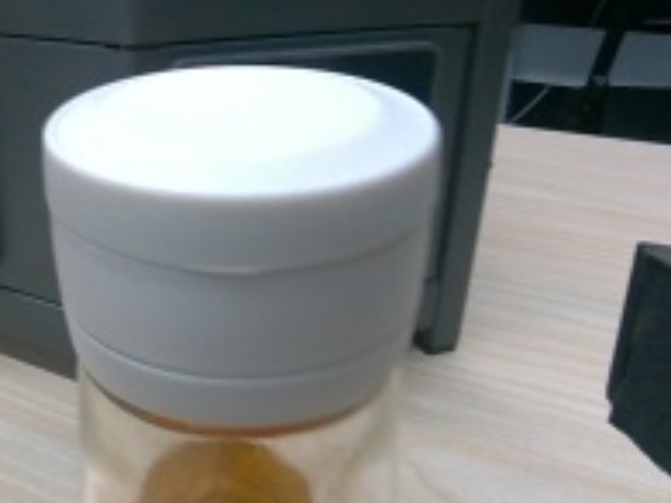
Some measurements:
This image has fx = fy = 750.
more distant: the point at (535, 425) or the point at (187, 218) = the point at (535, 425)
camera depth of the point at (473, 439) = 9.8 inches
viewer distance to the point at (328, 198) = 3.3 inches
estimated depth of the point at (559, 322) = 12.3 inches
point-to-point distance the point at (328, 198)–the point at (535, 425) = 7.6 inches
